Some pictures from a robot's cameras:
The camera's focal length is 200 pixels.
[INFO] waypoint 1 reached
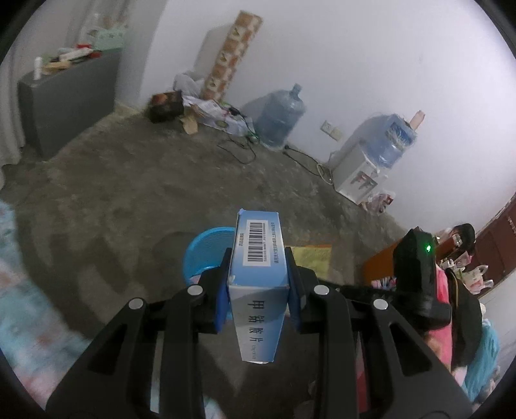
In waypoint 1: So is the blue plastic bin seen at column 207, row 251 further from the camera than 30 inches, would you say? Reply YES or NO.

NO.

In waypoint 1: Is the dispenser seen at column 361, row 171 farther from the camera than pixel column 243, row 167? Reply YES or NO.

YES.

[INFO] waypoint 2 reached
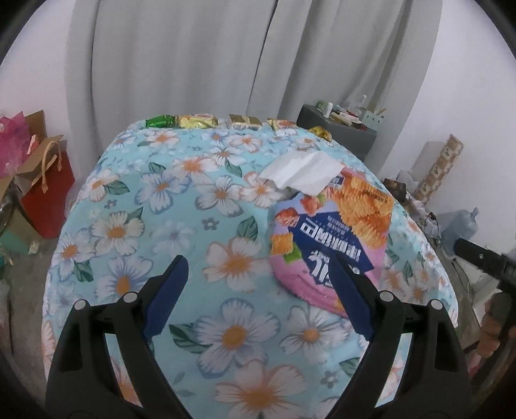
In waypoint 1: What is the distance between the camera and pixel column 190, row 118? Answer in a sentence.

It's 42.7 inches away.

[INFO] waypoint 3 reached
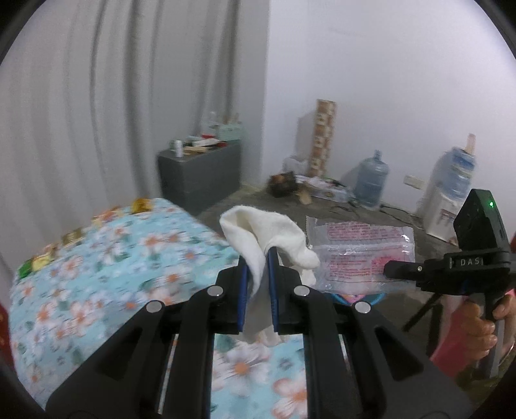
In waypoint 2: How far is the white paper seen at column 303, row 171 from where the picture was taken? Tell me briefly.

About 10.8 inches from the camera.

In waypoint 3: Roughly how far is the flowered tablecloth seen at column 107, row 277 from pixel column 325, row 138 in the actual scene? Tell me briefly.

Somewhere around 65.9 inches.

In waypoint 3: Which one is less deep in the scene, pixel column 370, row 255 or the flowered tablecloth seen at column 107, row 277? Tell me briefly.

pixel column 370, row 255

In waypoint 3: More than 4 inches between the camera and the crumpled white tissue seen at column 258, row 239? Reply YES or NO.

YES.

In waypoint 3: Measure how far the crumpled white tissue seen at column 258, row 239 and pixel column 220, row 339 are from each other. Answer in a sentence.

My estimate is 7.3 inches.

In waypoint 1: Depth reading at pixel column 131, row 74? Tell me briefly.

31.1 inches.

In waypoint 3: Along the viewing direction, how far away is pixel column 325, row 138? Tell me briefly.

About 60.7 inches.

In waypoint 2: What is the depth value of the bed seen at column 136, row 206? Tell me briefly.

Around 7.8 inches.

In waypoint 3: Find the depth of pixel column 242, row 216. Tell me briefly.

About 5.3 inches from the camera.

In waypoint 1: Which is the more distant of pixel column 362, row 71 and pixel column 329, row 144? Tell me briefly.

Pixel column 329, row 144.

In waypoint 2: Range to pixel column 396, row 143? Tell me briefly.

49.1 inches, roughly.

